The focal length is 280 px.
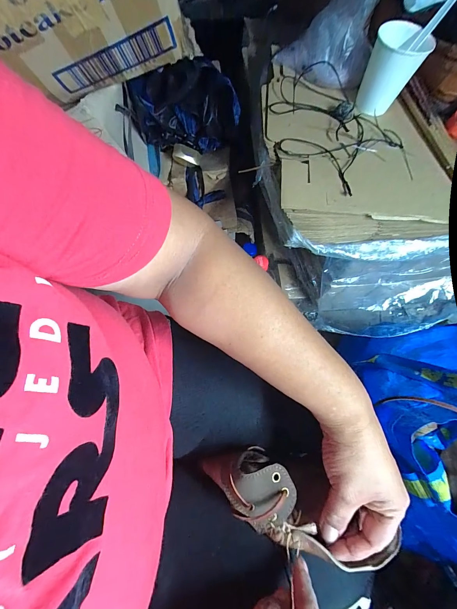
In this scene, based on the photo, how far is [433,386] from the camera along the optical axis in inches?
15.22

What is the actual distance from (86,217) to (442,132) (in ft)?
1.71

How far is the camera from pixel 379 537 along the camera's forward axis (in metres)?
0.23

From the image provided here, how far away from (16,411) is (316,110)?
0.51 metres

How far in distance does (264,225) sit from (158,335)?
0.43 meters

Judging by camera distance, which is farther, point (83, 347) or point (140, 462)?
point (140, 462)

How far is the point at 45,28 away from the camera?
1.004 feet

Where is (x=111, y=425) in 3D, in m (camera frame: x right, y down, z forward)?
(-0.070, 0.072, 0.167)

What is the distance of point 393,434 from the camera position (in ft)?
1.06

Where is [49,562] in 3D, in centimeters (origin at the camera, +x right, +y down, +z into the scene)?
(-8.0, 11.6, 12.6)

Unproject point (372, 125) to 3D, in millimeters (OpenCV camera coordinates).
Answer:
(219, -272, 426)

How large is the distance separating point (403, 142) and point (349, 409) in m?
0.41

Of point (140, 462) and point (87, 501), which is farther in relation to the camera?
point (140, 462)

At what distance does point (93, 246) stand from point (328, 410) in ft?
0.69

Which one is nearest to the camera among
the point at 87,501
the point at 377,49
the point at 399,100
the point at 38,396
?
the point at 38,396

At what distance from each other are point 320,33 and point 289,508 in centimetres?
61.5

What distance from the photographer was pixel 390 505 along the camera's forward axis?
0.23 meters

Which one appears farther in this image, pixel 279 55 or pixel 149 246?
pixel 279 55

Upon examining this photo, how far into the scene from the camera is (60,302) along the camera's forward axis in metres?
0.14

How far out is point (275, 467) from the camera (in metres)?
0.26

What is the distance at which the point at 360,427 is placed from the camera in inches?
8.83

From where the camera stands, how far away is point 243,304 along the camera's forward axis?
21.2cm

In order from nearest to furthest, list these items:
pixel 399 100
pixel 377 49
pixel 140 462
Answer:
pixel 140 462, pixel 377 49, pixel 399 100
